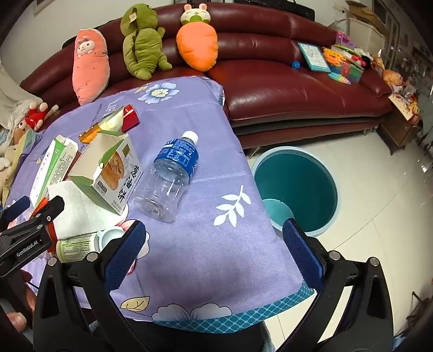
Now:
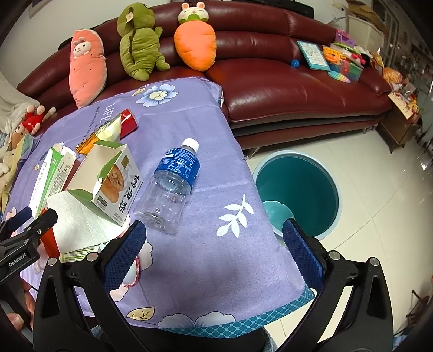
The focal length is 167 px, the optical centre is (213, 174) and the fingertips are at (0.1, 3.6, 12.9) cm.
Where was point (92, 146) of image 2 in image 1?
[95, 136]
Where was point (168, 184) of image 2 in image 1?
[167, 173]
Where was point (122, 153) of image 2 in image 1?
[124, 141]
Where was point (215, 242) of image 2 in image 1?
[211, 231]
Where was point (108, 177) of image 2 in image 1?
[109, 164]
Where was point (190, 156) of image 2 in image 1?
[189, 146]
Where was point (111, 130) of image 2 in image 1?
[113, 122]
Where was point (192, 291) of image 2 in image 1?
[188, 280]
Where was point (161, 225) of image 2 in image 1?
[159, 213]
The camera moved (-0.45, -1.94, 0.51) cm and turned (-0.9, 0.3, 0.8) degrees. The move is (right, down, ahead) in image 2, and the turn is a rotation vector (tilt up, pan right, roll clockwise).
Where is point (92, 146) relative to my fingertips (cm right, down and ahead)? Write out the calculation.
Same point in image 1: (95, 136)
Lens distortion: too large to triangulate
Depth by eye: about 20.9 cm
Right of the camera: about -19.1 cm
Down from the camera: about -4.4 cm
From the fingertips = (right, down, depth) - fingertips = (-19.1, -4.4, 20.9) - (0.1, 3.6, 12.9) = (-19.2, -8.0, 8.0) cm
If I closed now, would that point be between the fingertips? no
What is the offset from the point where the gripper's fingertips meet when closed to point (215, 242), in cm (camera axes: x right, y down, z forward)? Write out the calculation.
Same point in image 1: (211, 231)
Lens distortion: too large to triangulate
Depth by eye: about 22.4 cm
Right of the camera: about 0.1 cm
Down from the camera: about 9.7 cm
From the fingertips = (right, down, depth) - fingertips = (0.1, 9.7, 22.4) - (0.1, 3.6, 12.9) = (0.0, 6.1, 9.5) cm
If I closed now, would that point be between the fingertips? no
